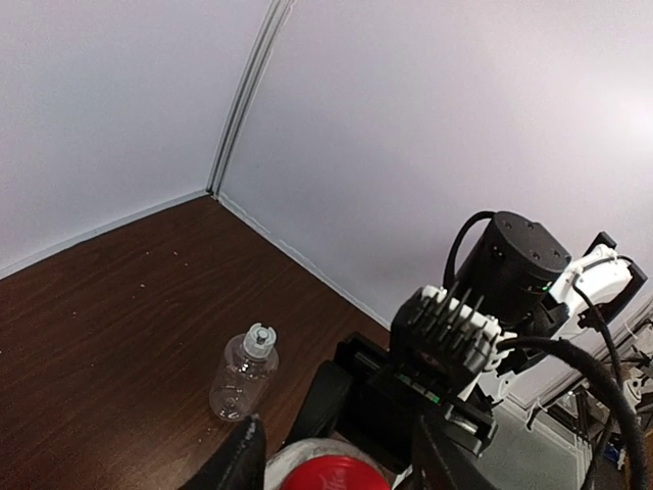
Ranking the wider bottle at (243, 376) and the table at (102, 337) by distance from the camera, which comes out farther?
The table
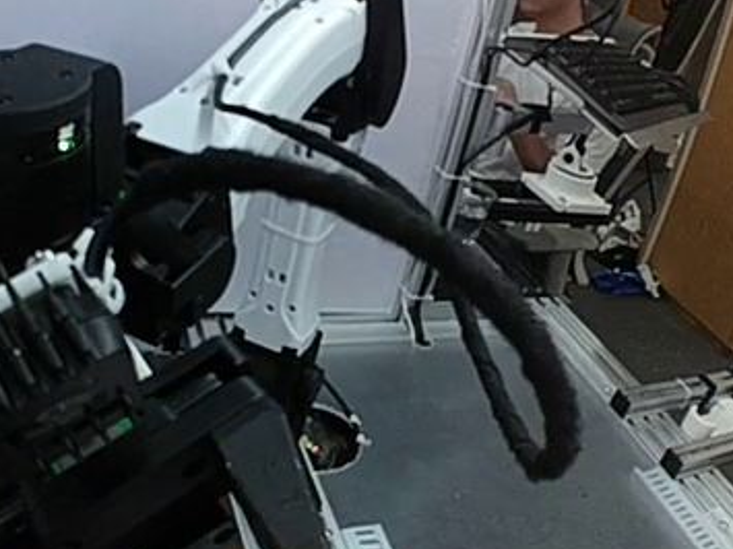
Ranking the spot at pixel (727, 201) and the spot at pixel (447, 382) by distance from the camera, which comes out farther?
The spot at pixel (727, 201)
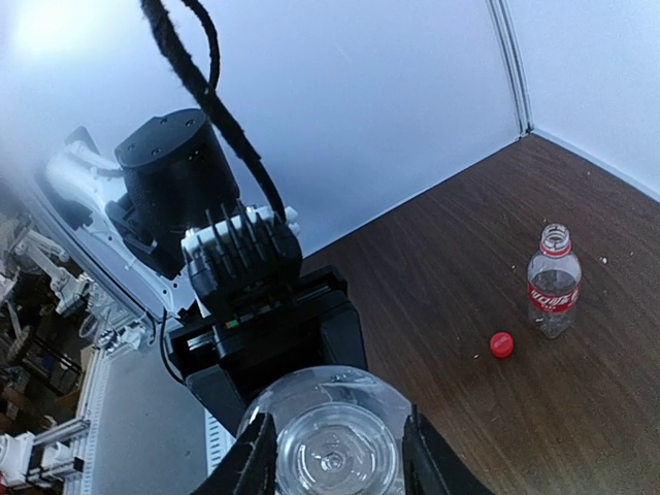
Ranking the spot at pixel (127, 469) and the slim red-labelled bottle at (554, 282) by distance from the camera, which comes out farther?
The spot at pixel (127, 469)
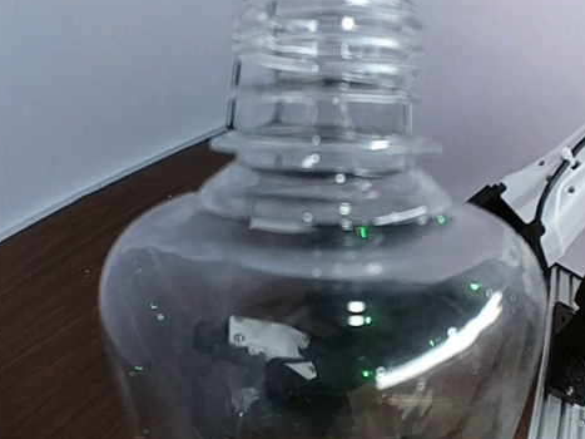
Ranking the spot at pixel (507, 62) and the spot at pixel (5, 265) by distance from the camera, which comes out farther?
The spot at pixel (507, 62)
